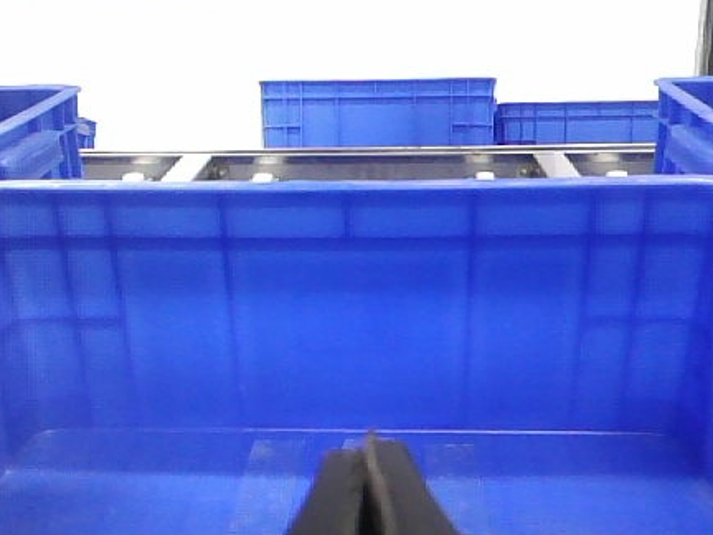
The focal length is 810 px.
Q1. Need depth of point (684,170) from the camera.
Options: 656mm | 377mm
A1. 656mm

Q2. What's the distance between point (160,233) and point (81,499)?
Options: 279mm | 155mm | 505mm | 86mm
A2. 155mm

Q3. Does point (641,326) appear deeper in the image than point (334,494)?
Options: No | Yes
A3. Yes

